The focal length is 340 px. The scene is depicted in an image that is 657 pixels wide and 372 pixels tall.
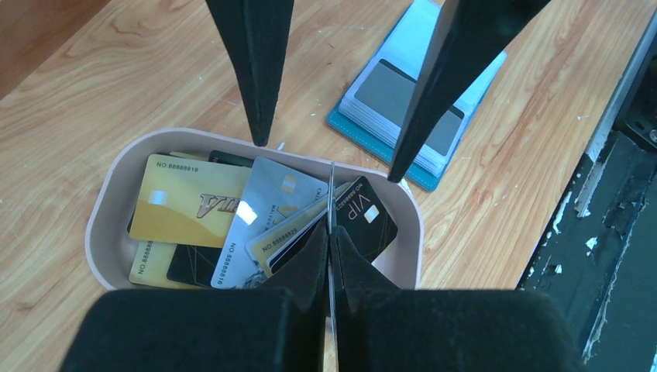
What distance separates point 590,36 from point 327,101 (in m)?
0.312

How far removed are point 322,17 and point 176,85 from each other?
14.1cm

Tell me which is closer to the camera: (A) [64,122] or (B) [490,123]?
(A) [64,122]

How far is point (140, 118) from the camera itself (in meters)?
0.242

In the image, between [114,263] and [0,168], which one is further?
[0,168]

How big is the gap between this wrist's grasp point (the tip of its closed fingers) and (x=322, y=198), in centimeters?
7.8

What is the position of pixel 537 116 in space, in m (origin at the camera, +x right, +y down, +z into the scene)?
(0.192, -0.069, 0.313)

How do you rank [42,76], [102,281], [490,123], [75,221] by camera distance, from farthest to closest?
1. [490,123]
2. [42,76]
3. [75,221]
4. [102,281]

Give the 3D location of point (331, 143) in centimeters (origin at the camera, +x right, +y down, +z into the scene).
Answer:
(-0.3, -3.6, 26.5)

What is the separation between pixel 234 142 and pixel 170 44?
0.406 feet

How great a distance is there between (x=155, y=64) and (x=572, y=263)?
37.3 cm

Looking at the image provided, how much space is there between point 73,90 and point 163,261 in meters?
0.148

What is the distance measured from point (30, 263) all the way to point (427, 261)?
0.860ft

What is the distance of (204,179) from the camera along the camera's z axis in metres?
0.213

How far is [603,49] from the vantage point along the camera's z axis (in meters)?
0.358

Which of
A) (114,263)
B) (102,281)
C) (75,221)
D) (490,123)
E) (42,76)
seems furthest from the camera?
(490,123)

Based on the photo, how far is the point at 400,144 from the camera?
0.424 ft

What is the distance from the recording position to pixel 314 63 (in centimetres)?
28.3

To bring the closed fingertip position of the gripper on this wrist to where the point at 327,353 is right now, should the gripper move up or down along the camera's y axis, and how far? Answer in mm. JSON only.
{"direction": "down", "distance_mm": 20}

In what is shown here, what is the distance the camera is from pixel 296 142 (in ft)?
0.851

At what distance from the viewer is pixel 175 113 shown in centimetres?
24.8

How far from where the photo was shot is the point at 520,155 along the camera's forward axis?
0.974 ft

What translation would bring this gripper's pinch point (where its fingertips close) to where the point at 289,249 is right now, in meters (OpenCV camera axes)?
(-0.026, 0.017, 0.048)

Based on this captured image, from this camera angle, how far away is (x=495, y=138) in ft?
0.975

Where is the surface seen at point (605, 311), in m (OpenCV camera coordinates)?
(0.218, 0.098, 0.265)

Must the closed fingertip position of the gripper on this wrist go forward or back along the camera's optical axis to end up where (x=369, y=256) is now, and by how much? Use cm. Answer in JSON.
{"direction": "forward", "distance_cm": 7.8}
